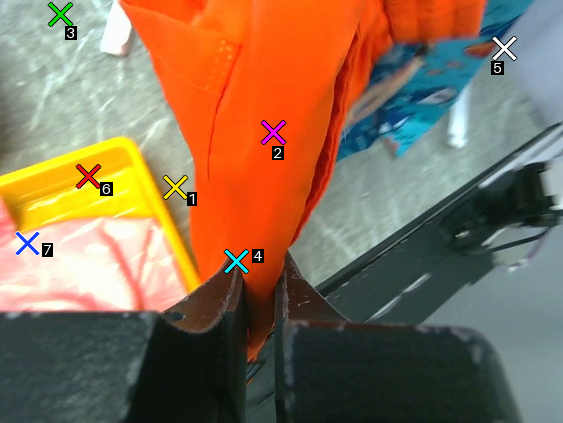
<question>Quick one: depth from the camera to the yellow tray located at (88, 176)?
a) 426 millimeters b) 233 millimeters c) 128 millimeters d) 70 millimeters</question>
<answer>a</answer>
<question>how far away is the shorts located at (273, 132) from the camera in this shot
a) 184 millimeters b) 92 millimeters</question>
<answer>b</answer>
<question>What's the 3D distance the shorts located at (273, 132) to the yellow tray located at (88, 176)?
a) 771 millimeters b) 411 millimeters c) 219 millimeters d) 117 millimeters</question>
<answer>b</answer>
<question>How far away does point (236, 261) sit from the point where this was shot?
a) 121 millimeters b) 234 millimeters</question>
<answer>a</answer>
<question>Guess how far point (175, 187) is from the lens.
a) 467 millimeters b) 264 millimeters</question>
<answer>a</answer>
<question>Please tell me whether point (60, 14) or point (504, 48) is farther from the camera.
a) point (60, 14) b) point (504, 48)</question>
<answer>b</answer>
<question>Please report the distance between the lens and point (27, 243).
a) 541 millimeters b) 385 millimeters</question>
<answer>b</answer>
